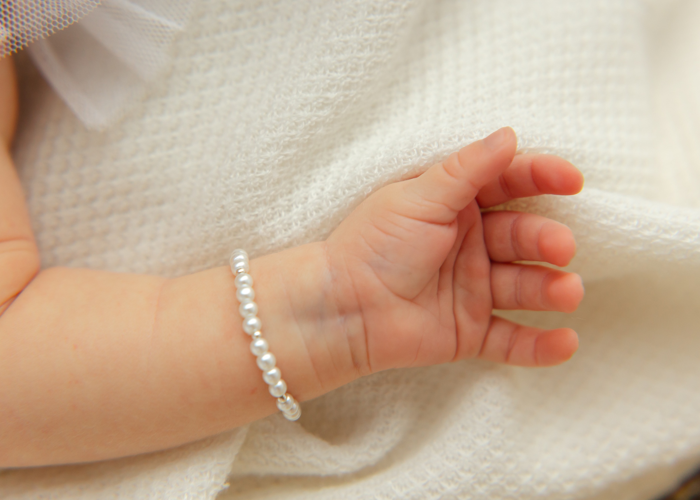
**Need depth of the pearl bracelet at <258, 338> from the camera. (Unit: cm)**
13.4

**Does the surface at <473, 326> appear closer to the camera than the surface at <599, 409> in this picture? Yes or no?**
Yes

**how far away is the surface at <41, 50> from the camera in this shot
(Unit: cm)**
14.9

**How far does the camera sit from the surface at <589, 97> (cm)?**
16.5

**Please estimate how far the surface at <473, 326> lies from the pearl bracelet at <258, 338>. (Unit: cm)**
5.2

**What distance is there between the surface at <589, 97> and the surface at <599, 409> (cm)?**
8.9

